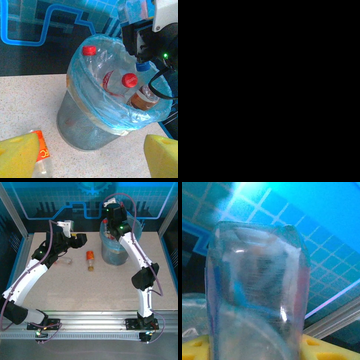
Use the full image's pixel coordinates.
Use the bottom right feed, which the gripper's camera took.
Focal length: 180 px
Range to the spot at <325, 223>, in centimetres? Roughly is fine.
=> ~32 centimetres
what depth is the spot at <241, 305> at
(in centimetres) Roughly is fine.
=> ~7 centimetres
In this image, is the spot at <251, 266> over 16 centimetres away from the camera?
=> no
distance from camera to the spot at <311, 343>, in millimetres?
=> ~81 millimetres
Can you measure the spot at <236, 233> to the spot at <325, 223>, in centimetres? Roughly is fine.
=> ~28 centimetres
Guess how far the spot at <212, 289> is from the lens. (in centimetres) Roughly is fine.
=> ~7 centimetres
